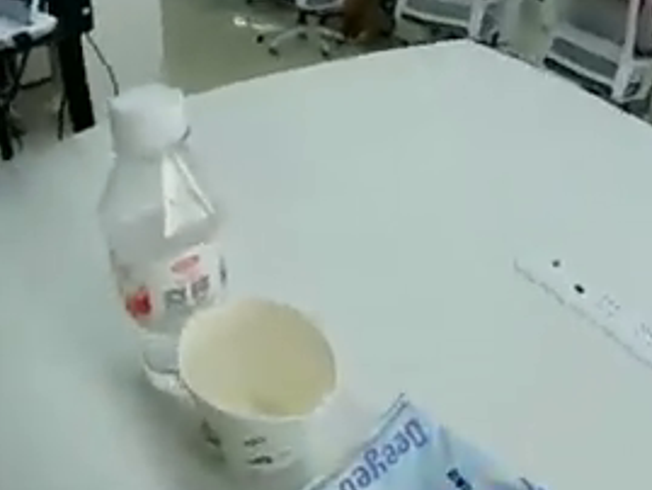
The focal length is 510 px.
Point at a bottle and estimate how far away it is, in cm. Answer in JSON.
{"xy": [156, 263], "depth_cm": 22.9}
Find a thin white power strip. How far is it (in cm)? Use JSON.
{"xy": [650, 360], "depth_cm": 32.3}
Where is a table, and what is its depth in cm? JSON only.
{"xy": [437, 195], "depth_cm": 47.3}
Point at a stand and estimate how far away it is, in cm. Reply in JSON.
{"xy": [73, 54], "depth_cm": 60.9}
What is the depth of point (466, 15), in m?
2.31
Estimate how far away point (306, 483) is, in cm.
26.6
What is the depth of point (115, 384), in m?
0.31
